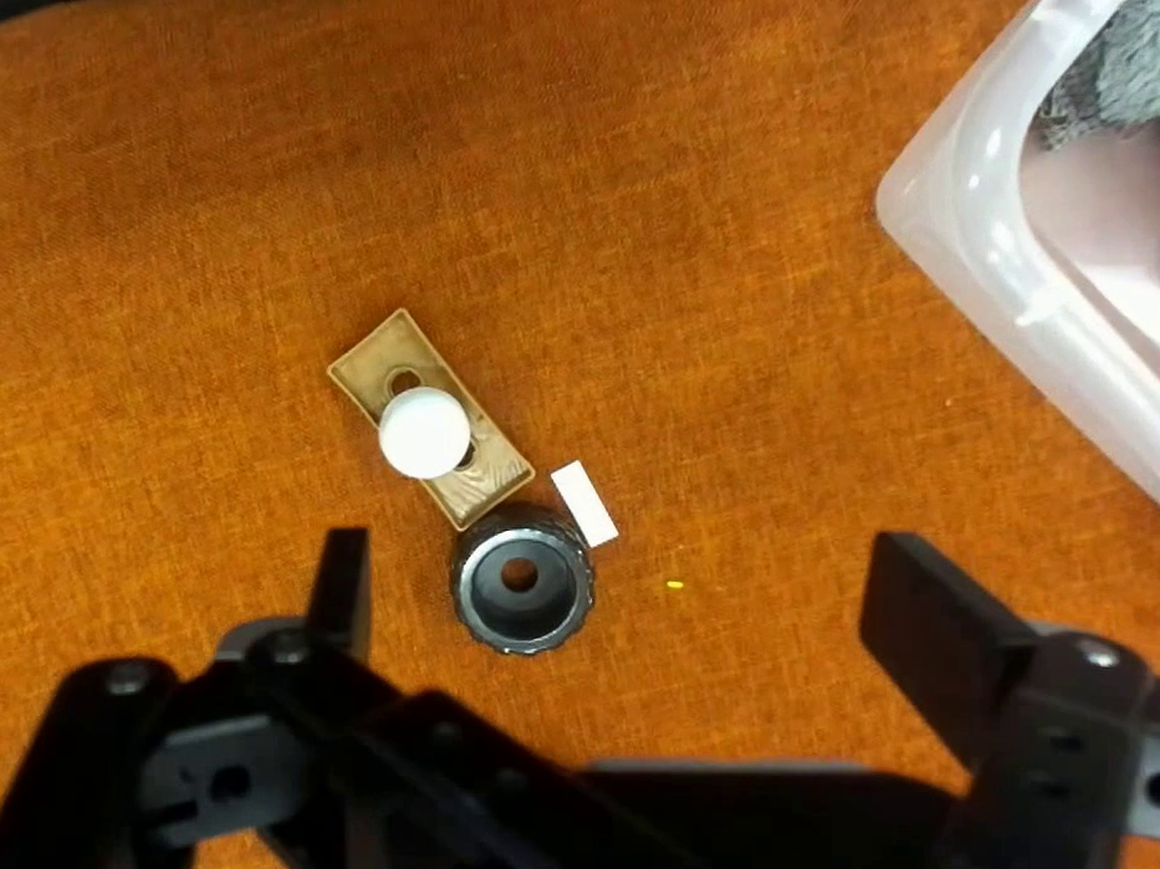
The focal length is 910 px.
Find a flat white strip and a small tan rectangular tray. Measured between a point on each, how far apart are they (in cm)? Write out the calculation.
Flat white strip: at (583, 504), depth ~ 39.6 cm
Small tan rectangular tray: at (484, 478), depth ~ 38.8 cm
Gap in the image plane ~ 4.5 cm
Depth gap = 39.6 - 38.8 = 0.8 cm
Straight-line distance = sqrt(gap in the image plane**2 + depth gap**2) = sqrt(4.5**2 + 0.8**2) = 4.6 cm
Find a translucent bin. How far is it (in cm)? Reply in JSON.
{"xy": [1063, 323], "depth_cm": 24.7}
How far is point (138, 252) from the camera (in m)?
0.377
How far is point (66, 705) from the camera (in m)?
0.103
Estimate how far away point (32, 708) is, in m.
0.410
